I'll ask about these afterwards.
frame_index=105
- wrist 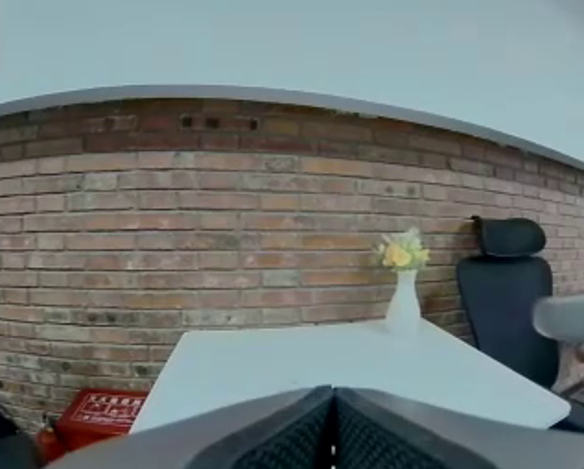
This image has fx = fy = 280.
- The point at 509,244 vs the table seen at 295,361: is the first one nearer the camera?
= No.
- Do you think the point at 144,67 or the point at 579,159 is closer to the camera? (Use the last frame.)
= point at 144,67
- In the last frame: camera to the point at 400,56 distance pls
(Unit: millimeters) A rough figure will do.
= 734
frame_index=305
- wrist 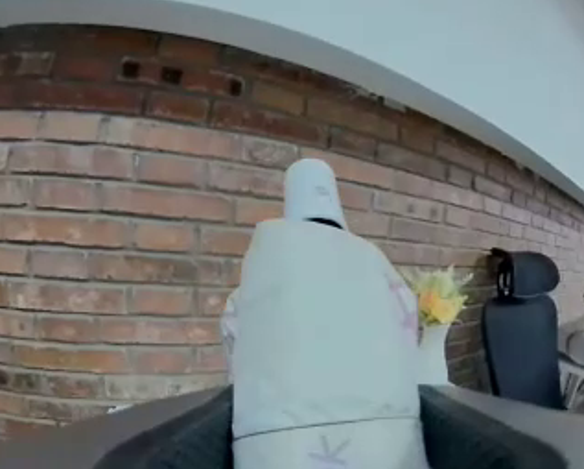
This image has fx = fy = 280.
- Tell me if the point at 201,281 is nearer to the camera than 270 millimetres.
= No.
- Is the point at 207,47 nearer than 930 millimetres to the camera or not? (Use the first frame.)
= Yes.
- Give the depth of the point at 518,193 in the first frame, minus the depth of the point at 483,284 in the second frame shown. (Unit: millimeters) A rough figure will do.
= 199
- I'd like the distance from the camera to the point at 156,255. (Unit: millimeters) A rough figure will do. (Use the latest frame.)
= 486
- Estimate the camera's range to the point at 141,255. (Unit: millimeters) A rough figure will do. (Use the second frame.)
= 478
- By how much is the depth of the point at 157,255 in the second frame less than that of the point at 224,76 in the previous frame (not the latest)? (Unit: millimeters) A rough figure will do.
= 186
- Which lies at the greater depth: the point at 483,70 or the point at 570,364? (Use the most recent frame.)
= point at 570,364
